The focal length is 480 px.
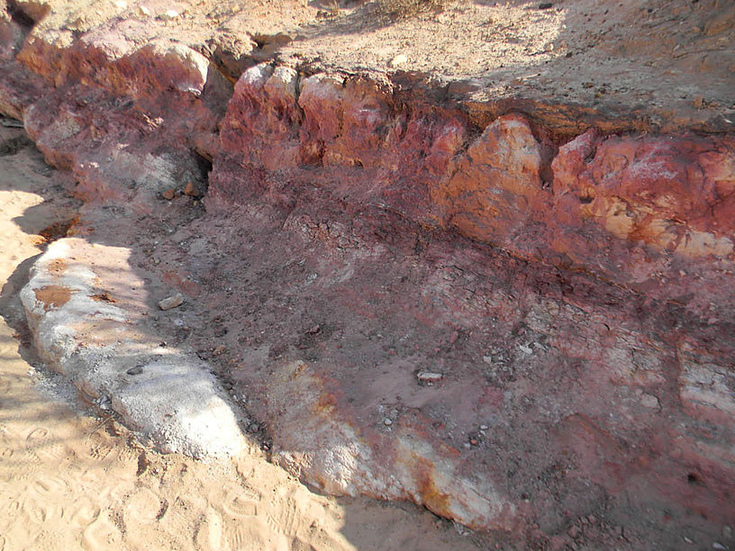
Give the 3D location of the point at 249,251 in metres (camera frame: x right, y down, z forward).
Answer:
(-1.15, -0.23, 4.61)

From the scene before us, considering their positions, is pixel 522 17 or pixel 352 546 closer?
pixel 352 546

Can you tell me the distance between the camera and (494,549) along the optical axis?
102 inches

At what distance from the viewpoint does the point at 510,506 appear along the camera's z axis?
2.66 metres

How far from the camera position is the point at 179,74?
5.44 metres

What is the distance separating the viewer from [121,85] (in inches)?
229

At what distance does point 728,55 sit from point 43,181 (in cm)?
733

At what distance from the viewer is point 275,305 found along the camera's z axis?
4.01 meters

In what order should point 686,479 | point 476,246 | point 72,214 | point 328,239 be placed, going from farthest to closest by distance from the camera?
point 72,214
point 328,239
point 476,246
point 686,479

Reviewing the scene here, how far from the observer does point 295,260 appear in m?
4.29

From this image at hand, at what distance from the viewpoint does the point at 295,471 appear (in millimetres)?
2925

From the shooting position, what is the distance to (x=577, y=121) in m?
2.94

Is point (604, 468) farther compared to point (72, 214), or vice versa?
point (72, 214)

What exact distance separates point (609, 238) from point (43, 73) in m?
7.55

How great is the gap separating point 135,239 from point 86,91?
2.61 m

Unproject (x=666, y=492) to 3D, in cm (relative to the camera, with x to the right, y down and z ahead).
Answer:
(156, 114, 257)

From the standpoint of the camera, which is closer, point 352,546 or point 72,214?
point 352,546

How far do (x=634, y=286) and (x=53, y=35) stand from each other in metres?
7.59

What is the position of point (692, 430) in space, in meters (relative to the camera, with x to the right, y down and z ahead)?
(1.70, 0.81, 2.57)

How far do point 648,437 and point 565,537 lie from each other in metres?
0.71

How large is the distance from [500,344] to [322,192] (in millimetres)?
2094

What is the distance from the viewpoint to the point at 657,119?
106 inches

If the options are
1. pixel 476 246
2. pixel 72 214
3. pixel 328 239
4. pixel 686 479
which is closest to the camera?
pixel 686 479
